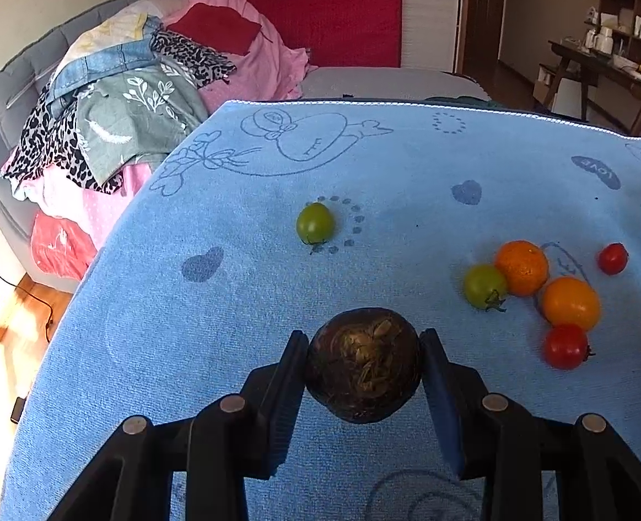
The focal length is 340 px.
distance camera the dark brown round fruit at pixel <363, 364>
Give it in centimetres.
10.1
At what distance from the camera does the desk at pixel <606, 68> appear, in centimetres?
116.3
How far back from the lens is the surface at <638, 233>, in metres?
0.232
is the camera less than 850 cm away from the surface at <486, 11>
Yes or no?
yes
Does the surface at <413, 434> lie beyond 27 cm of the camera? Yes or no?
no
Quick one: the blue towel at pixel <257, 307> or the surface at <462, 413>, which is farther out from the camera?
blue towel at pixel <257, 307>
